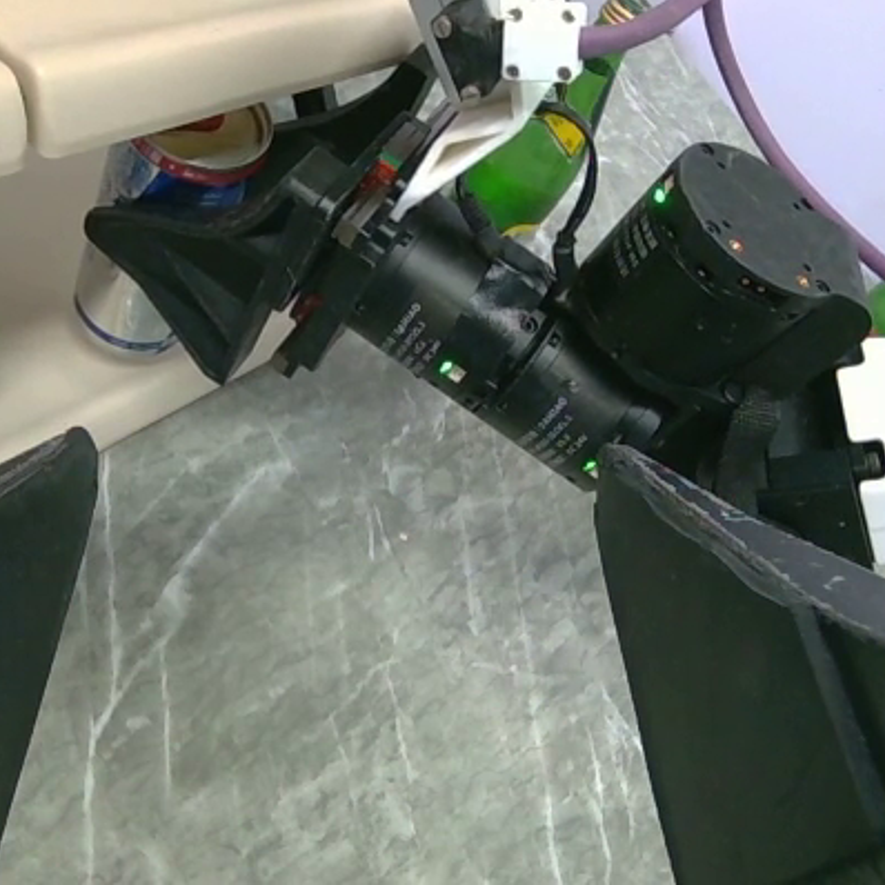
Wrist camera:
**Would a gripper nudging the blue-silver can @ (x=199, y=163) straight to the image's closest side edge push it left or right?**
Left.

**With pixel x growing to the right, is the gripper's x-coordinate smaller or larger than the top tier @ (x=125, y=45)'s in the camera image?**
Larger.

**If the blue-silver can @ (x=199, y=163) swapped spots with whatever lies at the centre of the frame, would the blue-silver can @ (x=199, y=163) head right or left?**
Right.

